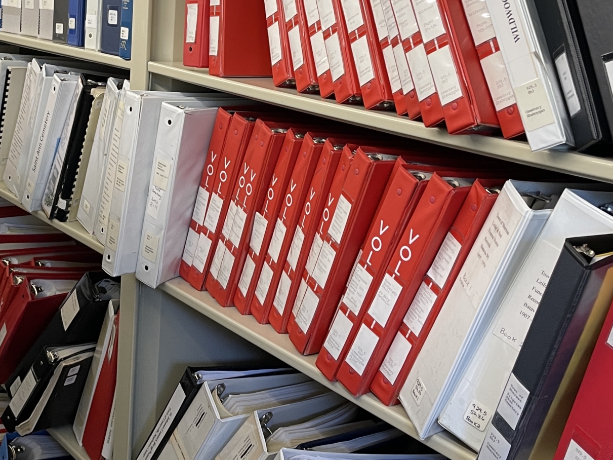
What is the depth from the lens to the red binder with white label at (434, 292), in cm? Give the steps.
Edge pixels: (488, 179), (380, 400)
Real size across the view ≈ 29.4 cm
Apparent size = sqrt((488 - 380)^2 + (400 - 179)^2) = 246 px
Focal length ≈ 890 px
Depth = focal length * real size / apparent size = 890 * 29.4 / 246 = 106.4 cm
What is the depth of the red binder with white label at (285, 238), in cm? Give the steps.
Edge pixels: (315, 132), (255, 318)
Real size across the view ≈ 28.4 cm
Apparent size = sqrt((315 - 255)^2 + (318 - 132)^2) = 195 px
Depth = focal length * real size / apparent size = 890 * 28.4 / 195 = 129.6 cm
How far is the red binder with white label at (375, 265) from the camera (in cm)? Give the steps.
Edge pixels: (418, 164), (320, 370)
Real size across the view ≈ 29.3 cm
Apparent size = sqrt((418 - 320)^2 + (370 - 164)^2) = 228 px
Depth = focal length * real size / apparent size = 890 * 29.3 / 228 = 114.4 cm
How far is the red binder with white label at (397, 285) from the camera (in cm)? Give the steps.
Edge pixels: (454, 175), (346, 389)
Real size across the view ≈ 29.5 cm
Apparent size = sqrt((454 - 346)^2 + (389 - 175)^2) = 240 px
Depth = focal length * real size / apparent size = 890 * 29.5 / 240 = 109.4 cm
